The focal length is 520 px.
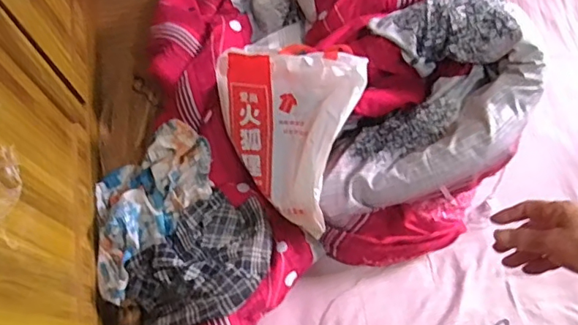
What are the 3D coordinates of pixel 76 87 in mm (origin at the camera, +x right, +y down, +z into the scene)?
(-489, -172, 1199)

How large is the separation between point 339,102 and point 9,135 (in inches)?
22.61

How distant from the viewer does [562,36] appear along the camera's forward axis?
1363mm

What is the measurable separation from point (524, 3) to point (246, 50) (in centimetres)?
78.2

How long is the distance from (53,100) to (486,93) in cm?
86.0

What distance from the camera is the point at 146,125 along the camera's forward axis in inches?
52.08

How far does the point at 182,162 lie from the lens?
1135 mm

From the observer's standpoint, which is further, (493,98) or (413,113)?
(413,113)

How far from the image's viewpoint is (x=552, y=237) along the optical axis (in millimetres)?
452

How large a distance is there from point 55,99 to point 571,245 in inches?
38.54

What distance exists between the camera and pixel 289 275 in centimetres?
108.3

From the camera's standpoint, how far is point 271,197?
1.113 metres

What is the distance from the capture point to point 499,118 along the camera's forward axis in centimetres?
95.4

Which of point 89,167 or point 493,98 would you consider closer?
point 493,98

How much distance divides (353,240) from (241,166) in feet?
0.972

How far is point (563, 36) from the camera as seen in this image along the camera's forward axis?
136.4 centimetres

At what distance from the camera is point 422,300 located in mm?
1163

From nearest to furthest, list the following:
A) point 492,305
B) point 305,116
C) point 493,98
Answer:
point 493,98 < point 305,116 < point 492,305

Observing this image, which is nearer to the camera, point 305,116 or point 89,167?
point 305,116

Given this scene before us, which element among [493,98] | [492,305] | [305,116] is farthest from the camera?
[492,305]

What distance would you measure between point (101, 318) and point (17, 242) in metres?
0.334

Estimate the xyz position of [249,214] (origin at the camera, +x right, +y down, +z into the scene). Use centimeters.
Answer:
(-8.6, 11.3, 112.1)

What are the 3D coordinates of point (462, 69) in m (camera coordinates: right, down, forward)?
(0.348, -0.188, 1.048)
